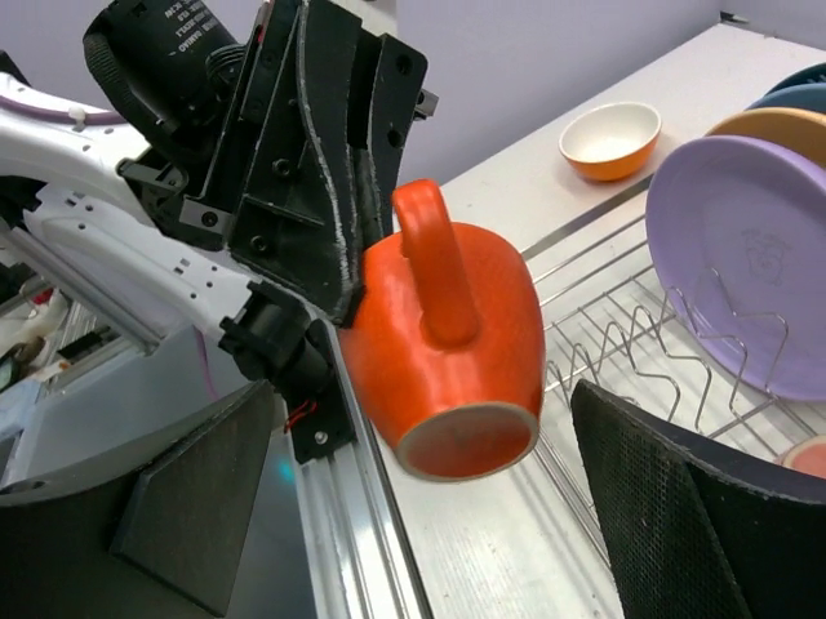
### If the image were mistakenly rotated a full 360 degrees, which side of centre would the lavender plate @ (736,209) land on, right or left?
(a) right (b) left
(a) right

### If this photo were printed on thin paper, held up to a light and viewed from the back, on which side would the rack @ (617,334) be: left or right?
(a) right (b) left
(b) left

